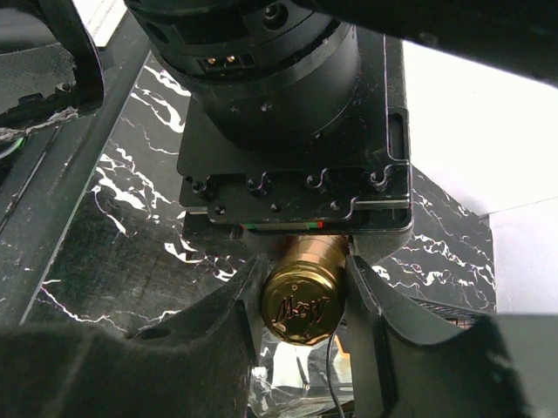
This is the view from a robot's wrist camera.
> Is the point at (199, 158) farther from the camera than the point at (352, 337)? Write 1 for yes and 0 for no.
1
> Is it the point at (309, 294) or the point at (478, 132) that's closer to the camera? Reply in plain English.
I'd say the point at (309, 294).
> Checking: how far is the point at (51, 106) from my camera right now? A rough figure will do. Reply in plain English.
Maybe 18 centimeters.
> What's the depth of the point at (302, 280) in this frame? A rough figure will do. Reply in plain English.
12 centimeters from the camera.
> What's the camera depth reading for the point at (486, 252)? A rough figure will do. Reply in plain English.
71 centimeters.
> how far the point at (199, 158) from the point at (51, 106)
A rough figure will do. Reply in plain English.
About 9 centimeters apart.
> The point at (486, 252) to the point at (352, 337), how far? A rough figure will do. Reply in plain English.
Estimated: 71 centimeters.
